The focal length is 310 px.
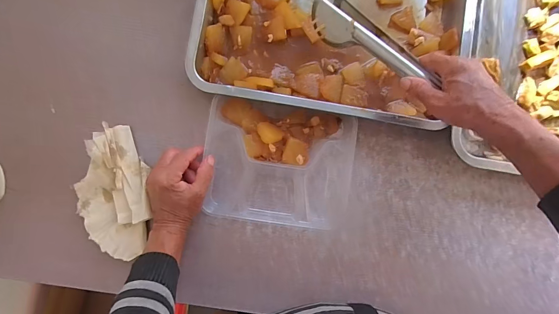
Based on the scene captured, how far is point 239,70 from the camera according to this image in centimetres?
45.9

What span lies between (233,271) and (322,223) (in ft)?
0.486

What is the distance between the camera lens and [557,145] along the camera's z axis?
11.18 inches

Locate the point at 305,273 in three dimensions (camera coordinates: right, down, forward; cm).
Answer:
(3.8, 17.2, 44.9)

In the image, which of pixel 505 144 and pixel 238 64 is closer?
pixel 505 144

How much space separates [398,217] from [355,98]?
19.0 cm

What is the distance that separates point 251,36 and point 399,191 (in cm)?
32.6

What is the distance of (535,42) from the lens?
48.4 cm

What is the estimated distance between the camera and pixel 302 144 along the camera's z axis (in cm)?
44.3

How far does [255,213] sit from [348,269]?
0.165 m

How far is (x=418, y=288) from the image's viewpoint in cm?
45.8

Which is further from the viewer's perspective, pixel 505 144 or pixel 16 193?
pixel 16 193

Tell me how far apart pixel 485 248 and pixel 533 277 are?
0.284ft

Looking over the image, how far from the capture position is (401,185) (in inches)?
18.52

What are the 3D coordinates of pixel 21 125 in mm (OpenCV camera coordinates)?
(-382, -46, 448)

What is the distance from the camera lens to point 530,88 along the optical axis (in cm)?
47.6

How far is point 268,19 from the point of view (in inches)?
18.33

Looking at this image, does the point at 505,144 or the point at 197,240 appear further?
the point at 197,240

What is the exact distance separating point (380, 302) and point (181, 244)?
30.3 cm

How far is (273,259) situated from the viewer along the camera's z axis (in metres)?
0.449

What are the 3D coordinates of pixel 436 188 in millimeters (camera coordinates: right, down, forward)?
(243, 49, 475)
